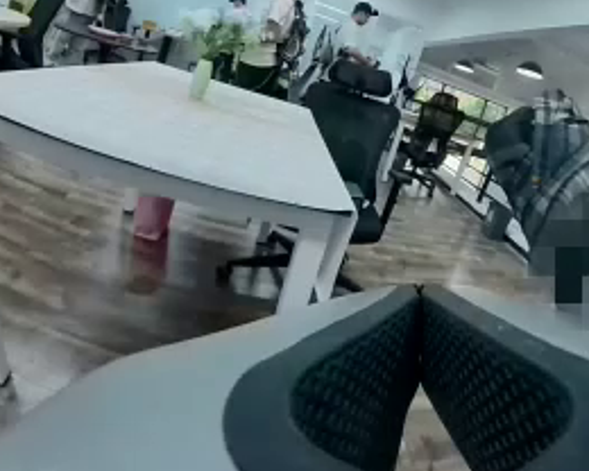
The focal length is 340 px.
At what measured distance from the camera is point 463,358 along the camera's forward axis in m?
0.086

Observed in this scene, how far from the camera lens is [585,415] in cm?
4.8

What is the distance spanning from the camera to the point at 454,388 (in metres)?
0.093

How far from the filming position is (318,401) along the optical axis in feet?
0.267

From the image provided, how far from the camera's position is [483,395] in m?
0.079

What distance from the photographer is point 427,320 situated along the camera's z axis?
10.2 centimetres

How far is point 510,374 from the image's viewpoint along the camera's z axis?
0.068 meters

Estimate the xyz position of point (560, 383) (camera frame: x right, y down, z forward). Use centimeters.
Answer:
(4.9, 3.4, 5.7)

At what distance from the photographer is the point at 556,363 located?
0.062 metres

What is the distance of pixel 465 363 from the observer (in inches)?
3.36
